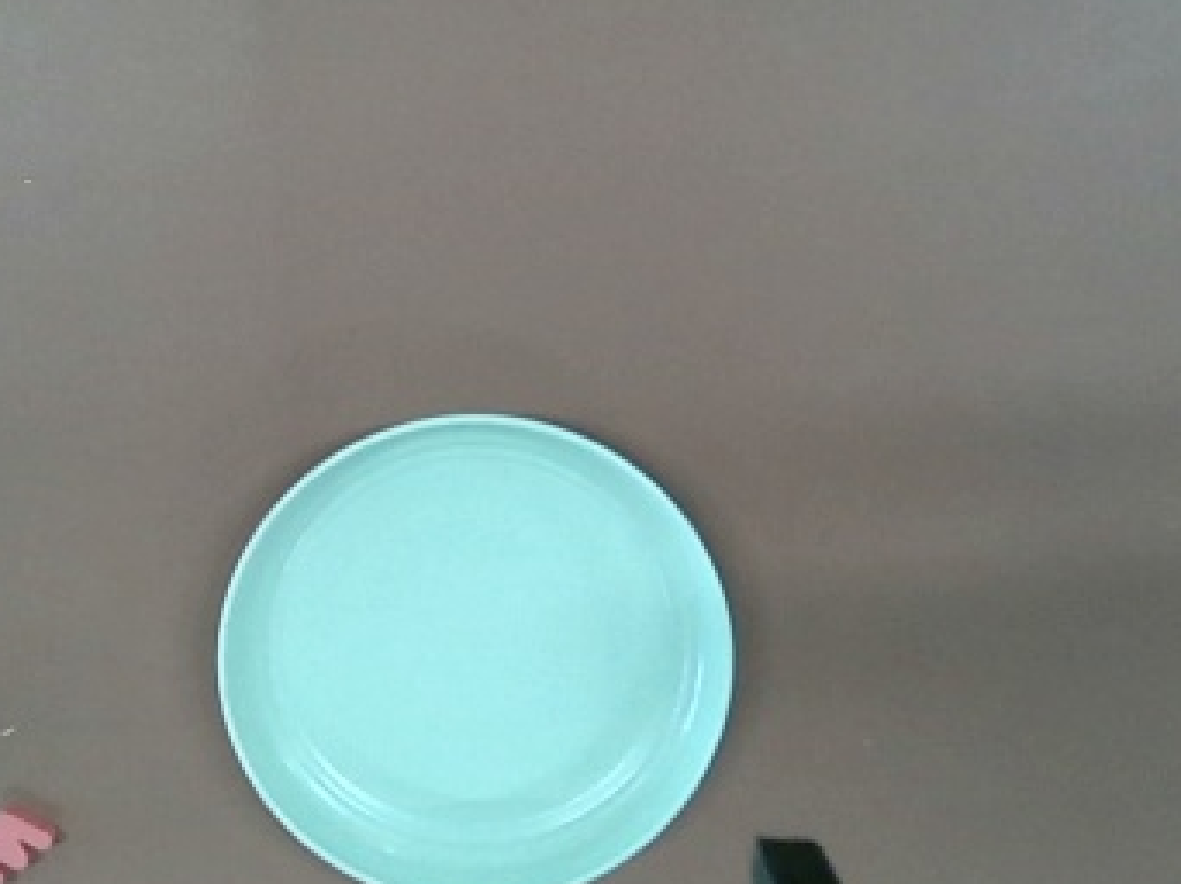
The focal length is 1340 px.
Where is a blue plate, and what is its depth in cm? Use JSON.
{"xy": [474, 633], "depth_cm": 53.5}
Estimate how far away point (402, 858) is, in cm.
54.0
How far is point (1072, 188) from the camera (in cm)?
50.8
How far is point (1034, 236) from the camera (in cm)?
51.1
